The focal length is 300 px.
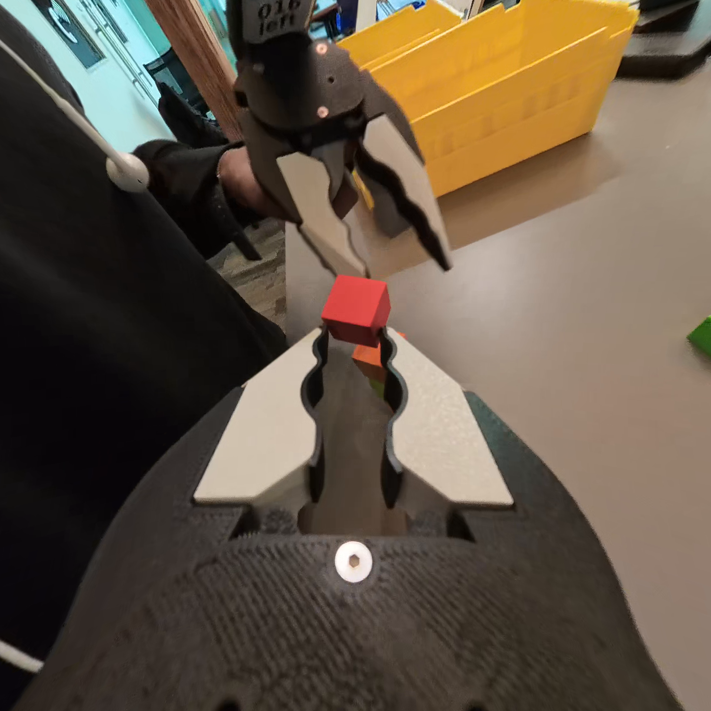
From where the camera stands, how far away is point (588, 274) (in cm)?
26.8

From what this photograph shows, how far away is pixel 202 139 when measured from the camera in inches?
78.56

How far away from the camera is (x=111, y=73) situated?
3503 millimetres

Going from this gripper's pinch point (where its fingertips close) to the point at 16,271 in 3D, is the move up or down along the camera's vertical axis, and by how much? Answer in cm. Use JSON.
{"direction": "up", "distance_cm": 2.4}

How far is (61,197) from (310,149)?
0.142 metres

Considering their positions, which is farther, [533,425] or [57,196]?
[533,425]

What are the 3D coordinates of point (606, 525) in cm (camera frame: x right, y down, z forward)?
(15.0, 10.2, 17.9)

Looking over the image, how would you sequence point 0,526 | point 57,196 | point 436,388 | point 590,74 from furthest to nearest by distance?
point 590,74 → point 57,196 → point 0,526 → point 436,388

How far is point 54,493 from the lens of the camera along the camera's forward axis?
0.137 m

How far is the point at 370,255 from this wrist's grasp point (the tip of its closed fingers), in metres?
0.254

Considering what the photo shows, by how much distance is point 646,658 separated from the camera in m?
0.043

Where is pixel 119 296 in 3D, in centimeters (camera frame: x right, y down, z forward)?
(-14.2, -3.5, 17.9)

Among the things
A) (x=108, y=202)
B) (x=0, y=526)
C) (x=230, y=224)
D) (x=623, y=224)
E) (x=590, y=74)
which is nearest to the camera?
(x=0, y=526)

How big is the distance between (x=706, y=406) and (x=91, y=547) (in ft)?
1.192

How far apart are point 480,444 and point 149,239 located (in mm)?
242

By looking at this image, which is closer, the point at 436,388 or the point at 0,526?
the point at 436,388

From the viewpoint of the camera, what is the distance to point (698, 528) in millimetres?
166

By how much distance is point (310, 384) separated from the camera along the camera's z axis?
0.099m

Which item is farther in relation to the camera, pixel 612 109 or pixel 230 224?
pixel 612 109

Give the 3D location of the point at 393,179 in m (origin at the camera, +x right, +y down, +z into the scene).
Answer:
(0.024, -0.109, 0.184)

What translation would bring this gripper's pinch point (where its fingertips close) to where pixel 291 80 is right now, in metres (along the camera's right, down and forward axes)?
(-0.037, -0.145, 0.020)

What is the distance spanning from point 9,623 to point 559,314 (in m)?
0.373

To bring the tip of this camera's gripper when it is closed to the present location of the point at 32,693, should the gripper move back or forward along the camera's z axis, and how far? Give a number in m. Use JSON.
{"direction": "back", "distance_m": 0.112}

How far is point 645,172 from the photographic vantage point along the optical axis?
306 millimetres

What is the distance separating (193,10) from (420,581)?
212.8cm

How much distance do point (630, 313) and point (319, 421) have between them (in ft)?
0.902

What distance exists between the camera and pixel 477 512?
0.202ft
